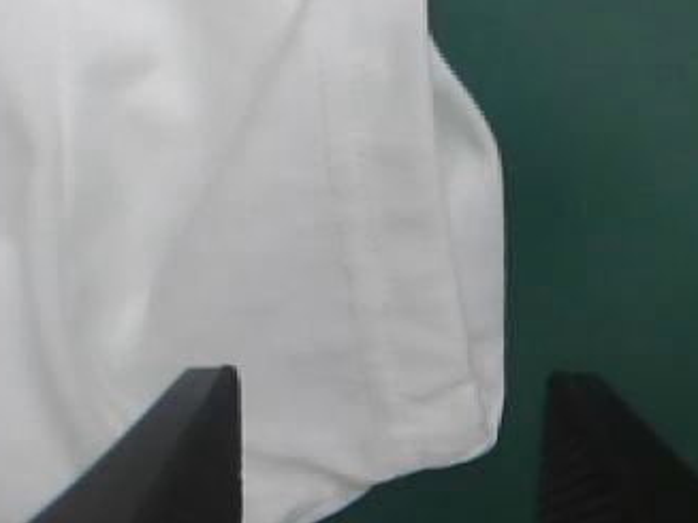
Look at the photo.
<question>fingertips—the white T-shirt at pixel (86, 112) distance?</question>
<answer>Distance from the claw tips to the white T-shirt is estimated at 0.134 m.</answer>
